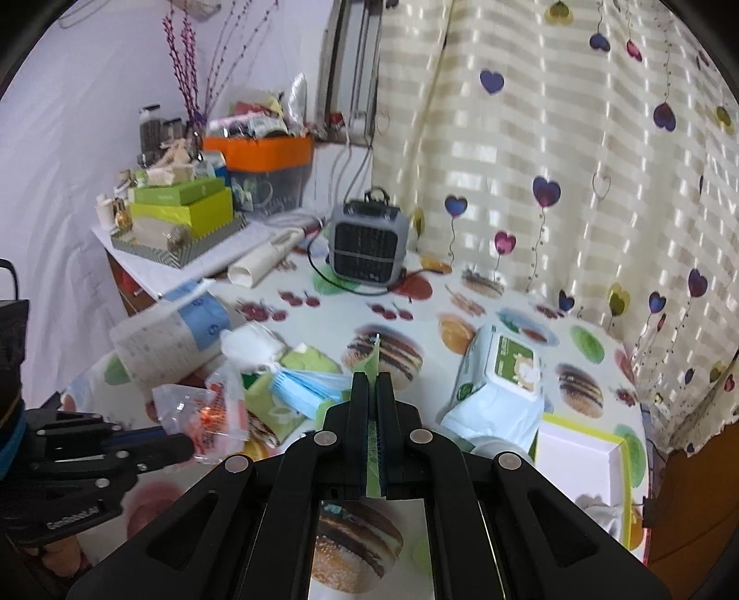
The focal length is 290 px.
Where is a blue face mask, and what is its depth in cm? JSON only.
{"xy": [304, 390], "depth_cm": 23.9}
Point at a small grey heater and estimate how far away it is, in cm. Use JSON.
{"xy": [368, 234], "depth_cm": 40.0}
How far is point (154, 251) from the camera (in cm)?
44.4
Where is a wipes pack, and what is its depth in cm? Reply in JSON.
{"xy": [499, 400], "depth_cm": 23.4}
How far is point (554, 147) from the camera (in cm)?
38.3
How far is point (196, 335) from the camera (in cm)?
26.5
